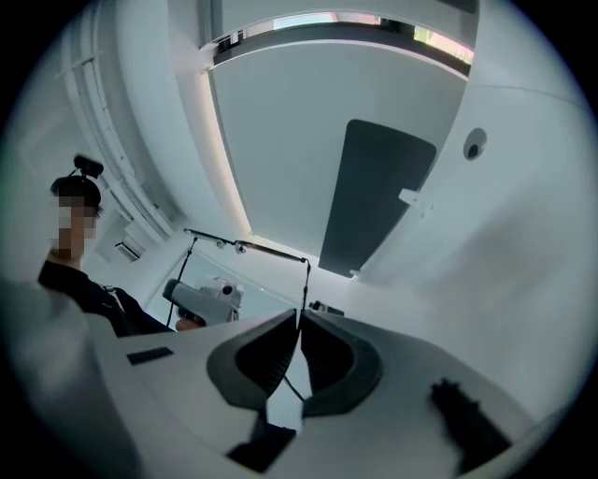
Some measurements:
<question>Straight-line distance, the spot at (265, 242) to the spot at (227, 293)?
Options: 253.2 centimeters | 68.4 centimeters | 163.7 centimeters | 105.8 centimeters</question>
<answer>105.8 centimeters</answer>
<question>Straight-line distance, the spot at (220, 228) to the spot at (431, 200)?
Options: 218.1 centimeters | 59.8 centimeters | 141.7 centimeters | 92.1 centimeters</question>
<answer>141.7 centimeters</answer>
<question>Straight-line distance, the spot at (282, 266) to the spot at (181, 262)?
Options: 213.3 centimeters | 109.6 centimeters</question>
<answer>109.6 centimeters</answer>
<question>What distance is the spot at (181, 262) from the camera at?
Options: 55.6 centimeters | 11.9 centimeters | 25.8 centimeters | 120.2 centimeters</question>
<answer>120.2 centimeters</answer>
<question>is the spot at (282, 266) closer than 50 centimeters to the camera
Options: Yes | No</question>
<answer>No</answer>
